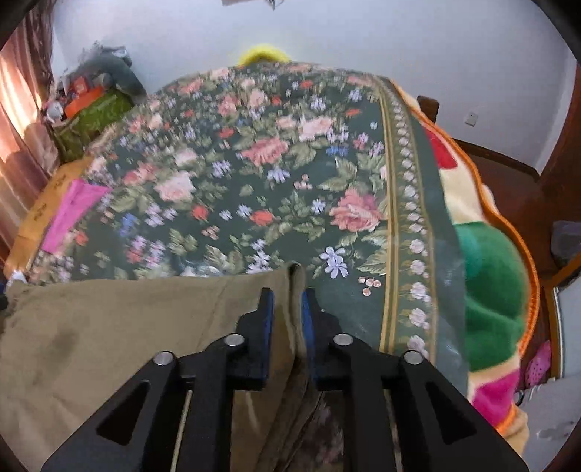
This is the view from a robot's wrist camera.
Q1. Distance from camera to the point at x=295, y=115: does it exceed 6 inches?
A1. yes

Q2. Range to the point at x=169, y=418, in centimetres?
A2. Approximately 4.2 centimetres.

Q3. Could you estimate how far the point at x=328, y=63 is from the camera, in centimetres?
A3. I'd say 95.4 centimetres.

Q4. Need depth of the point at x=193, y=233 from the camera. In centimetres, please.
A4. Approximately 20.2 centimetres.

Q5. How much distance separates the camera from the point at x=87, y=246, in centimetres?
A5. Maybe 17.4 centimetres.

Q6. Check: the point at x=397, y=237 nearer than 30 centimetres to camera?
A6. yes

